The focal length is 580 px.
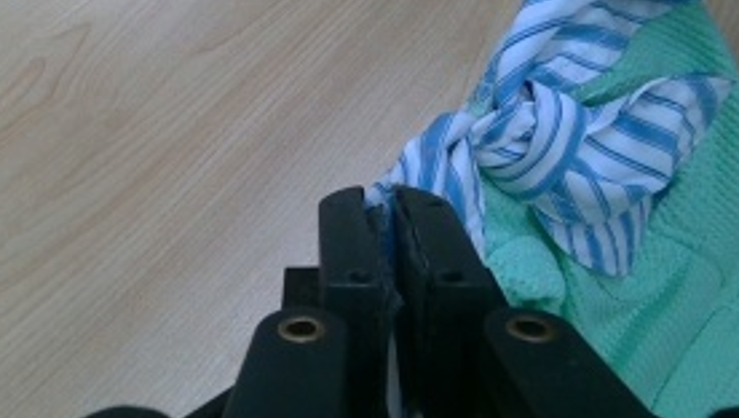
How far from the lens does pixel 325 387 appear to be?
0.203ft

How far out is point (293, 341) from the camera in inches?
2.73

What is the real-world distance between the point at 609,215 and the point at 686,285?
0.08 meters

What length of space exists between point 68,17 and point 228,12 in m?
0.07

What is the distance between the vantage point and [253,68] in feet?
0.78

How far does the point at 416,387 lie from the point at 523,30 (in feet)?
0.25

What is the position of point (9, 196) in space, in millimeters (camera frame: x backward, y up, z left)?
(-205, 4, 135)

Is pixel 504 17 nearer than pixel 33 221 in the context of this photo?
No

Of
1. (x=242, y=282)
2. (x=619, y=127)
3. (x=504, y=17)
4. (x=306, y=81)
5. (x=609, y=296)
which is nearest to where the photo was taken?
(x=619, y=127)

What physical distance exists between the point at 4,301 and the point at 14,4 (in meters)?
0.14

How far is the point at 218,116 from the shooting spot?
0.745 feet

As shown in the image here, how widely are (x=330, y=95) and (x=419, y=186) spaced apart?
0.474 feet

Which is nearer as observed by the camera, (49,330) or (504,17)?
(49,330)

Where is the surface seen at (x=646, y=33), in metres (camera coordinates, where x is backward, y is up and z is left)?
(-0.136, 0.040, -0.062)

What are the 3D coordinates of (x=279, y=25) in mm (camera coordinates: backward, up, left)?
(-249, 79, 39)

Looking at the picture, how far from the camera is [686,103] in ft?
0.43

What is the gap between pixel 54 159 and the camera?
21.3cm

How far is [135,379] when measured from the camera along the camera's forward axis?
184 millimetres

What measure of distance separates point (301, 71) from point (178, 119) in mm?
54

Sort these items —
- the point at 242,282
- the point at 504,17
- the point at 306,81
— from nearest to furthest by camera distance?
the point at 242,282, the point at 306,81, the point at 504,17

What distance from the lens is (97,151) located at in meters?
0.22

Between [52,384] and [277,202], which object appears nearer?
[52,384]

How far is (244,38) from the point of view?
0.24 meters
